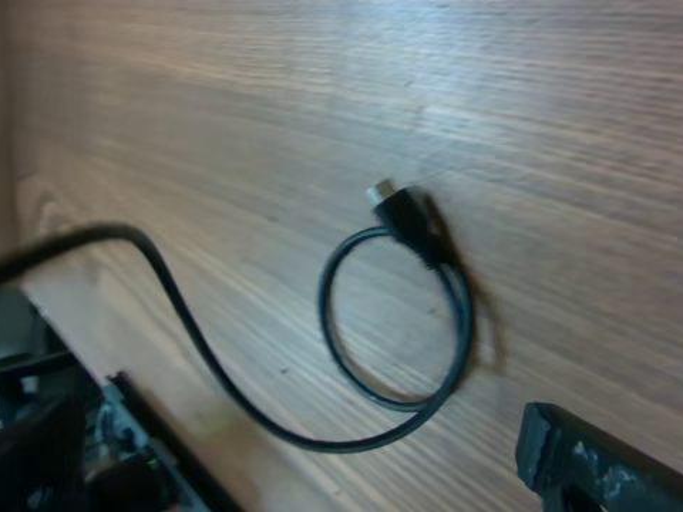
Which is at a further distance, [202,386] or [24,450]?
[202,386]

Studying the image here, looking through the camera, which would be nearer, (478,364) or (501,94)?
(501,94)

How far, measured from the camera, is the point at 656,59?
17.5cm

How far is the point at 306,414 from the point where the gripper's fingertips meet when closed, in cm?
25.2

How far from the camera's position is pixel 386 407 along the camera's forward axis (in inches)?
11.08

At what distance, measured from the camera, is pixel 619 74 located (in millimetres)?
183

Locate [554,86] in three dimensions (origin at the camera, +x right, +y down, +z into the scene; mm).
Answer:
(88, -71, 198)

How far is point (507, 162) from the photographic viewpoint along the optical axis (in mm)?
215

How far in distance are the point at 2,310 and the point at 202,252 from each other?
2.316 m

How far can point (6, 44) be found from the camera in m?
0.649

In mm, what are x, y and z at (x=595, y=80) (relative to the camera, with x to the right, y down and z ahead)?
(100, -70, 188)

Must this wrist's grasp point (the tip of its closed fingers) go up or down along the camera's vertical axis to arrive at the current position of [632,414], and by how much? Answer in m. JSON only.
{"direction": "down", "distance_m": 0.031}

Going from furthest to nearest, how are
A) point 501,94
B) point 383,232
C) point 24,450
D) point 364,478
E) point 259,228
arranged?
point 259,228
point 364,478
point 383,232
point 501,94
point 24,450

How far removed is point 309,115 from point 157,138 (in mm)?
192

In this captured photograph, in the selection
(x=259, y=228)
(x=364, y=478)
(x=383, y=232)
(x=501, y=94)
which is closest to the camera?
(x=501, y=94)

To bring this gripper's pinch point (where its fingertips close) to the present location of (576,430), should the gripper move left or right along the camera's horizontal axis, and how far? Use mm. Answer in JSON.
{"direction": "right", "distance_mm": 48}

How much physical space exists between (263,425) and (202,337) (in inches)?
3.86

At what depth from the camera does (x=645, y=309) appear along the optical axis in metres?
0.190

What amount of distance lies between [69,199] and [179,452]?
0.353m

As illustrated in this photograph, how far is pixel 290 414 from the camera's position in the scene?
1.127 feet

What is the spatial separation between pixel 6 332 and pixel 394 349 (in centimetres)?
255.3

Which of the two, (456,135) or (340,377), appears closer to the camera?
(456,135)

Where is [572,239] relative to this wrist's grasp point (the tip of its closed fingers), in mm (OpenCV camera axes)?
(105, -42, 108)

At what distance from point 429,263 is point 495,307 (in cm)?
3.9

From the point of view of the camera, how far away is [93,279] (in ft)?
1.834

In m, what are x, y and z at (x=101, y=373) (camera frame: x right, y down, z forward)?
(-0.319, 0.156, 0.591)

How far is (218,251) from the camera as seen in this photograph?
0.373 m
